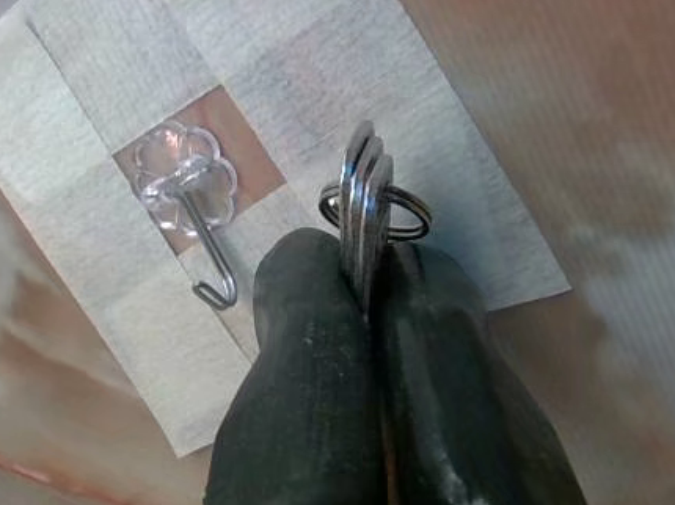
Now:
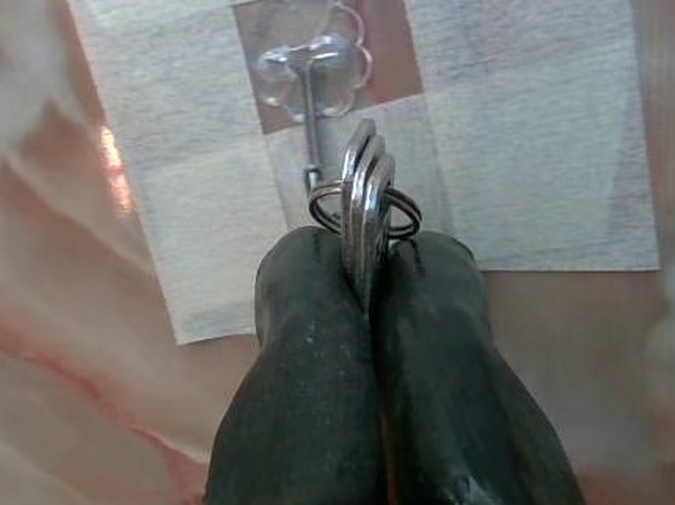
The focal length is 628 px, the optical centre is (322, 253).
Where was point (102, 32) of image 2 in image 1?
[31, 205]
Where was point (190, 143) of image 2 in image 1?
[126, 278]
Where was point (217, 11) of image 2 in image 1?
[103, 164]
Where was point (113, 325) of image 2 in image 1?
[129, 450]
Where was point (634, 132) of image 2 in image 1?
[487, 163]
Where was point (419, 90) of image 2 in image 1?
[282, 181]
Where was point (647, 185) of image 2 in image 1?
[523, 209]
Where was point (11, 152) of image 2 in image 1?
[6, 319]
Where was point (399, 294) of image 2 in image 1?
on the gripper
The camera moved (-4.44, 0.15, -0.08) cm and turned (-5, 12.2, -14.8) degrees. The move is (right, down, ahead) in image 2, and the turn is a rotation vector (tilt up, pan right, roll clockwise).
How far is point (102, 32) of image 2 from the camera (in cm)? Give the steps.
In image 1: (31, 205)
Lens distortion: small
Without the rotation = (31, 205) rotated by (5, -12.2, 14.8) degrees = (-123, 36)
Disparity in x = -123 - 102 = -225 px
Pixels from centre = -123 - 322 = -445 px
Depth = (focal length * move right - pixels from centre * move ahead) / disparity = (628 * (-4.44) - (-445) * (-0.08)) / (-225) = (-2788.32 - 35.6) / (-225) = -2823.92 / (-225) = 12.6 cm
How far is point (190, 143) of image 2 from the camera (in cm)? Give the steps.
In image 1: (126, 278)
Lens distortion: small
Without the rotation = (126, 278) rotated by (5, -12.2, 14.8) degrees = (-26, 149)
Disparity in x = -26 - 190 = -216 px
Pixels from centre = -26 - 322 = -348 px
Depth = (focal length * move right - pixels from centre * move ahead) / disparity = (628 * (-4.44) - (-348) * (-0.08)) / (-216) = (-2788.32 - 27.84) / (-216) = -2816.16 / (-216) = 13.0 cm
